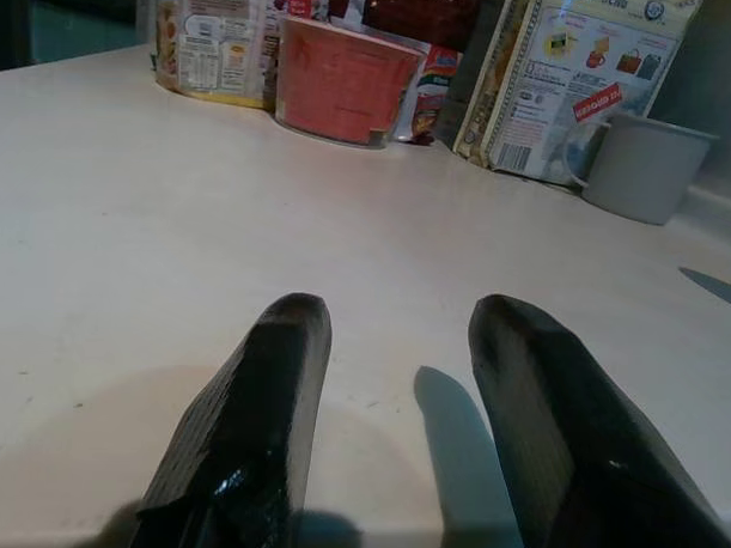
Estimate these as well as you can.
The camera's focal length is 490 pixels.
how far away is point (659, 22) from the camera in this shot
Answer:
That's 0.424 m.
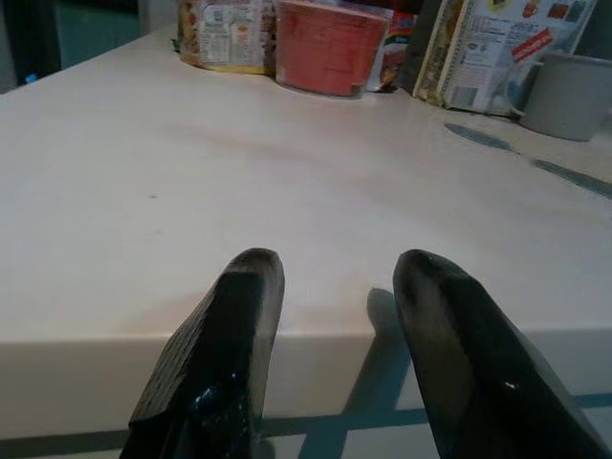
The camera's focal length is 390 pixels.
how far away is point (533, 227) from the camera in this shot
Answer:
That's 0.193 m.
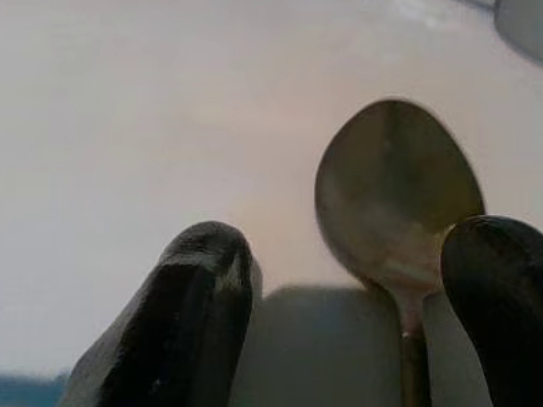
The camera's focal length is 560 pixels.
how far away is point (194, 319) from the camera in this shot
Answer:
That's 0.072 m.
